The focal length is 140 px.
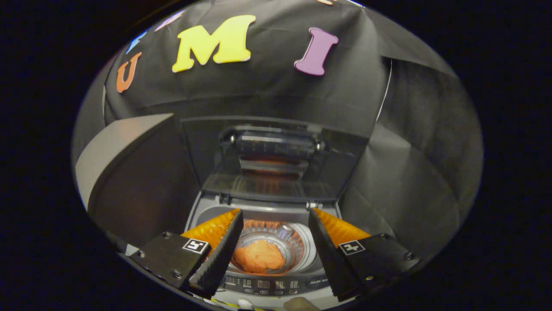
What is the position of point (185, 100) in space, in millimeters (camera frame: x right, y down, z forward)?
(-391, -285, 436)

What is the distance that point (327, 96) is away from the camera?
0.50 m

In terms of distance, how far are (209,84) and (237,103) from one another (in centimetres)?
15.2

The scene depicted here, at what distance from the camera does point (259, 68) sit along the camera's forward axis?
0.40m

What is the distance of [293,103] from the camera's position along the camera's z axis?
525 mm

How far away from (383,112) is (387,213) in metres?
0.57

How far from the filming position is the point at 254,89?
0.47m

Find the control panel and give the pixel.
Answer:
(263, 284)

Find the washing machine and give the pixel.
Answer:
(258, 211)

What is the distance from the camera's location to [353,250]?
63 mm

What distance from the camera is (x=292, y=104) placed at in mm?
525

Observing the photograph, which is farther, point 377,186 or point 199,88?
point 377,186

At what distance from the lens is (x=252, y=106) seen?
513mm

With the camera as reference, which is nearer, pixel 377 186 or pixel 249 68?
pixel 249 68

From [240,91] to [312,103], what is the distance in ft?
0.95

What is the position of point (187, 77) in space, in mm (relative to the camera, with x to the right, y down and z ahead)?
(-359, -376, 364)

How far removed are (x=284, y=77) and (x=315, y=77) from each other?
4.88 inches

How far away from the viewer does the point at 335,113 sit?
0.54 metres
